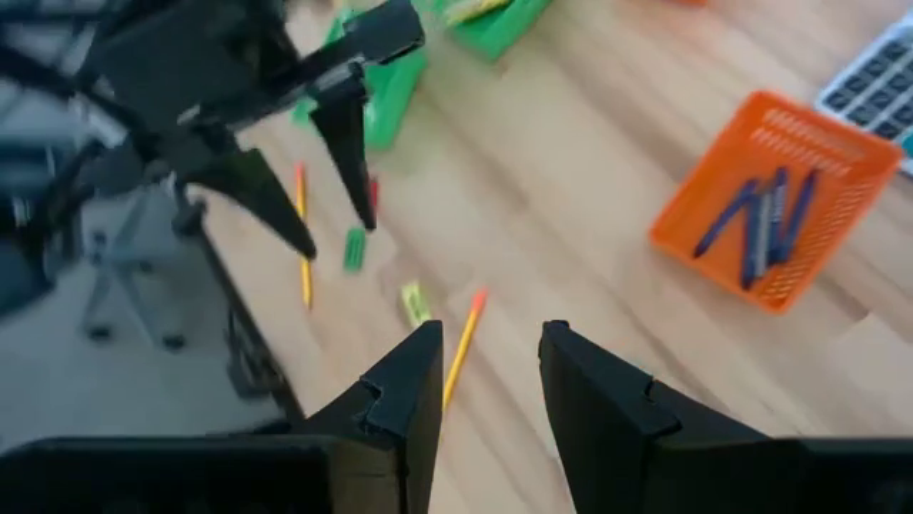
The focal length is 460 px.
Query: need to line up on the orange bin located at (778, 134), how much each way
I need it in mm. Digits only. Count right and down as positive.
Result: (267, -19)
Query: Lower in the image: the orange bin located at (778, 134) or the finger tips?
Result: the finger tips
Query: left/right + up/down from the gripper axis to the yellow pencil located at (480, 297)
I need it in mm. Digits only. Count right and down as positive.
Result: (16, 143)
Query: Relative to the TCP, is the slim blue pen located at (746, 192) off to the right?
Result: yes
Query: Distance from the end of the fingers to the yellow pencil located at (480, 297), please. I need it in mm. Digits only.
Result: 359
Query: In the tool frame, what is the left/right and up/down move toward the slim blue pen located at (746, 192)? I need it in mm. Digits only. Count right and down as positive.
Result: (247, 30)
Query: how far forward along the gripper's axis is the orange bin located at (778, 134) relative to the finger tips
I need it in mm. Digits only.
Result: 309
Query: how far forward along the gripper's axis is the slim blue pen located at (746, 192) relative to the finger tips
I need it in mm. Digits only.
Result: 305
